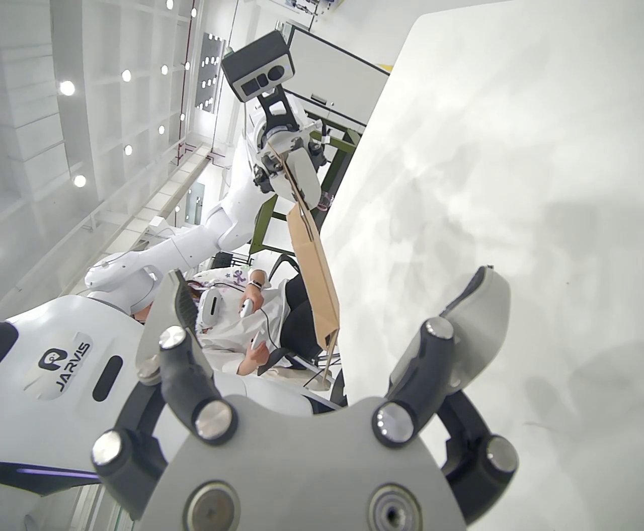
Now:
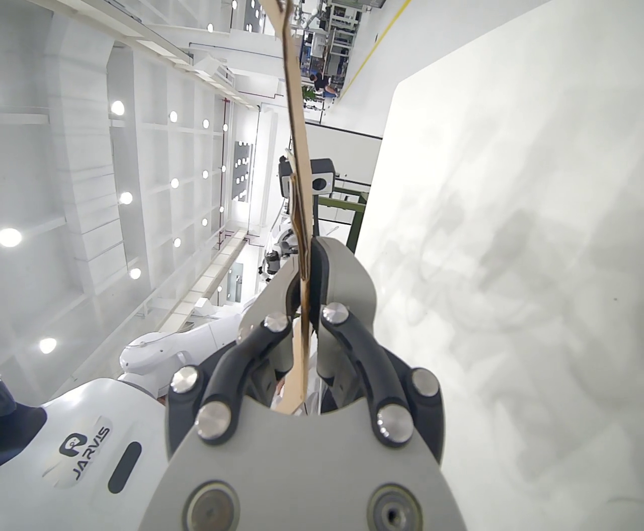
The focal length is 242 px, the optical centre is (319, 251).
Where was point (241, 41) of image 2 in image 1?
out of view
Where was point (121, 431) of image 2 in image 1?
[101, 346]
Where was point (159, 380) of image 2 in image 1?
[129, 297]
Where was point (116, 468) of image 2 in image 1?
[99, 379]
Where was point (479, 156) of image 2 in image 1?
[489, 126]
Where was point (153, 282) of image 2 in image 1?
[100, 192]
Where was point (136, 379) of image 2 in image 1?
[105, 297]
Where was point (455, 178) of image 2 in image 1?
[459, 143]
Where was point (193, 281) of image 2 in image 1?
[147, 197]
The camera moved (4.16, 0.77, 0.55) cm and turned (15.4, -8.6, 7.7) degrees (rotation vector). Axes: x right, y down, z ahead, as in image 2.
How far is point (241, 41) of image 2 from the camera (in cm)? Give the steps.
Same point in image 1: out of view, so can't triangulate
Estimated depth: about 428.9 cm
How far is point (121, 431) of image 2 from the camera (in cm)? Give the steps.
Same point in image 1: (101, 346)
Lens distortion: too large to triangulate
Estimated depth: about 32.7 cm
